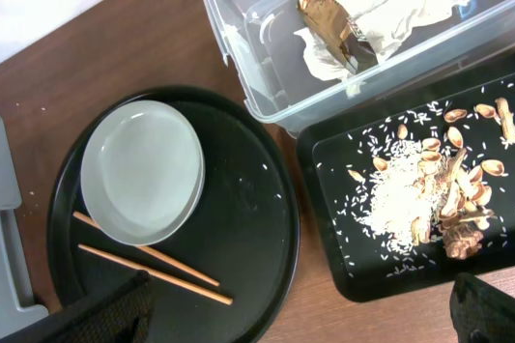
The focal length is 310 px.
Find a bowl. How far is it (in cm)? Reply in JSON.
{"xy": [143, 159], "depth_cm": 42.3}
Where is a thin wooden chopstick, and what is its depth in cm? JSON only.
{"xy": [102, 254], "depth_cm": 42.6}
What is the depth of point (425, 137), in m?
0.34
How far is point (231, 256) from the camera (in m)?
0.38
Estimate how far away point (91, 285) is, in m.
0.43
